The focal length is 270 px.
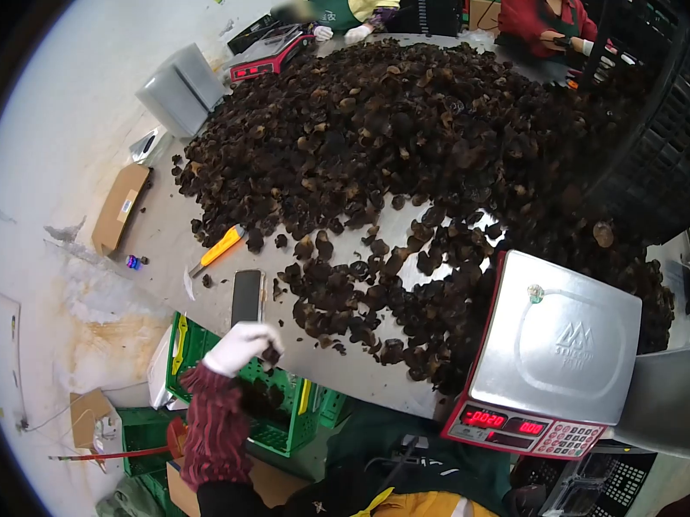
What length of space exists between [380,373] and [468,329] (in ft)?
0.562

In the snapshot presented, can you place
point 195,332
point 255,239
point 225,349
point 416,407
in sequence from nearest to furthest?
1. point 225,349
2. point 416,407
3. point 255,239
4. point 195,332

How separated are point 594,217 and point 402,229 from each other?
39.9 cm

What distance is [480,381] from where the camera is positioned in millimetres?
284

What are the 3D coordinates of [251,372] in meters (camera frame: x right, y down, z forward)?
(-0.374, 0.429, 0.912)

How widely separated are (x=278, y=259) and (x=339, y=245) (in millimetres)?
137

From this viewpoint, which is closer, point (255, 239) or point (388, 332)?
point (388, 332)

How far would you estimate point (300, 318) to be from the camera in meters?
0.491

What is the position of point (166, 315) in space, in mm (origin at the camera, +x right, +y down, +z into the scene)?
(-1198, 351, 1441)

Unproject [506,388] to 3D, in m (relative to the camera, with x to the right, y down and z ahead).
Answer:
(0.208, 0.170, 0.269)

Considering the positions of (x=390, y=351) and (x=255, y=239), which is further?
(x=255, y=239)

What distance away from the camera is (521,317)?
0.298 m

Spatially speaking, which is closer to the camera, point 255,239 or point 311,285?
point 311,285

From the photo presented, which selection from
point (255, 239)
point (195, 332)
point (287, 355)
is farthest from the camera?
point (195, 332)

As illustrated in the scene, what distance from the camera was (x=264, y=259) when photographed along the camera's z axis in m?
0.569

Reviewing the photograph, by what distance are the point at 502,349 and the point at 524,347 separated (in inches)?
1.32

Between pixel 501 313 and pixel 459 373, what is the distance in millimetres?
144

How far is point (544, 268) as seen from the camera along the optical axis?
0.306 meters

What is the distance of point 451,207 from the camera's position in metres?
0.479

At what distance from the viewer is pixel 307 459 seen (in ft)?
2.611

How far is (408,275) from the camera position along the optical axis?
1.544ft

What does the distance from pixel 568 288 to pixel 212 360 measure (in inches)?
20.77

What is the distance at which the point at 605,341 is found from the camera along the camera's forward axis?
0.774 feet
